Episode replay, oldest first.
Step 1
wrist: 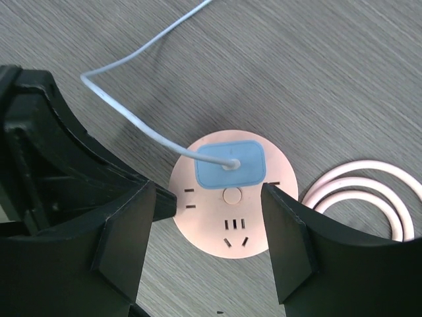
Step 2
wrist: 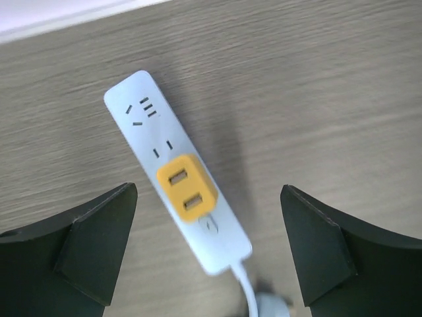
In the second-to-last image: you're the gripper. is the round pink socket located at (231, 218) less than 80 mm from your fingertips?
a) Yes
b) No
a)
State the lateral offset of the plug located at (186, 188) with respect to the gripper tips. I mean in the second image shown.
left: 13 mm
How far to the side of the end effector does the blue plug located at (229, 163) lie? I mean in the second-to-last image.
right: 13 mm
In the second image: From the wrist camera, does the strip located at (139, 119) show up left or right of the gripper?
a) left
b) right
a)
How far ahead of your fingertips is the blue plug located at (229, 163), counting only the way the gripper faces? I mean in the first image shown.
11 mm
